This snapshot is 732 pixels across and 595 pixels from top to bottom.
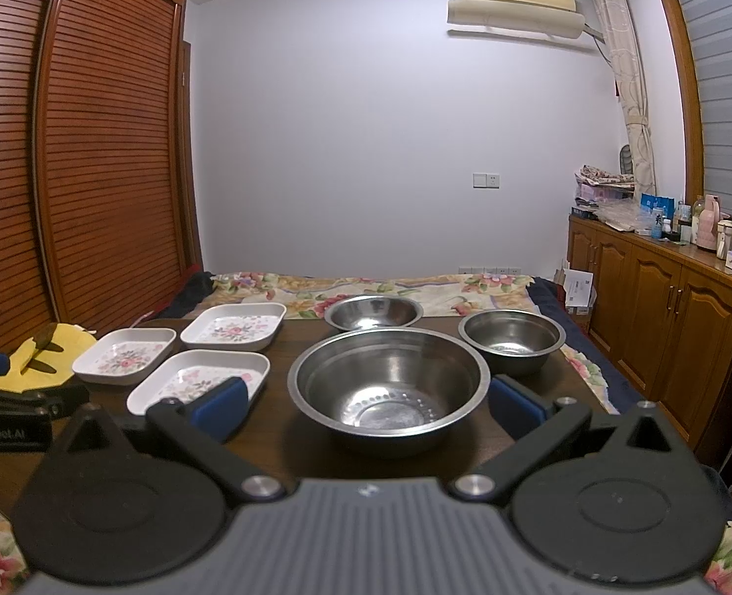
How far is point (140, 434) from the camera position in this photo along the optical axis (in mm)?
74

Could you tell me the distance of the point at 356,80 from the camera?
6.607 feet

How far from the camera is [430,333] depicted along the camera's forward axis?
368 millimetres

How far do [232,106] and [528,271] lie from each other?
7.608ft

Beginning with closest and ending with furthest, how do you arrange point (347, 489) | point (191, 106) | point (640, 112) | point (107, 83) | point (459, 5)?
1. point (347, 489)
2. point (107, 83)
3. point (640, 112)
4. point (459, 5)
5. point (191, 106)

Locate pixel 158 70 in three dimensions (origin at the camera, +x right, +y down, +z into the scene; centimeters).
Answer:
(-84.8, -91.6, 108.6)

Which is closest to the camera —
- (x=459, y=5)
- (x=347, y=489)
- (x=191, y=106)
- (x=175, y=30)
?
(x=347, y=489)

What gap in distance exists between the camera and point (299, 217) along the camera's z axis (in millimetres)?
2338

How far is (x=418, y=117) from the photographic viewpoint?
2.059m

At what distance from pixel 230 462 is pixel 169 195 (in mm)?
1557

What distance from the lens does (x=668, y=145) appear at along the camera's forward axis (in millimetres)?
1367

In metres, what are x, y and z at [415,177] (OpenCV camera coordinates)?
(0.309, -0.753, 2.180)

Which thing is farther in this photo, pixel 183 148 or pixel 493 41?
pixel 493 41

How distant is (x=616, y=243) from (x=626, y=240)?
0.350 feet

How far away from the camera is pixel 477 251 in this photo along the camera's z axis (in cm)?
228.0

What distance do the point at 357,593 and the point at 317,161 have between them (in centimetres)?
237.8

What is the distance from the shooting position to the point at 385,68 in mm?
1973

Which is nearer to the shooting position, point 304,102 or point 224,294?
point 224,294

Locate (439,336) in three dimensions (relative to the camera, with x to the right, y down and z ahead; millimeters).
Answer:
(74, 39, 358)

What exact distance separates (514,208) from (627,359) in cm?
119.3

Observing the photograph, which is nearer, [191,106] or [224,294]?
[224,294]

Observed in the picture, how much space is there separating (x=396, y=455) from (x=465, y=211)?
7.034ft

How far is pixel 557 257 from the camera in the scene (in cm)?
221.5
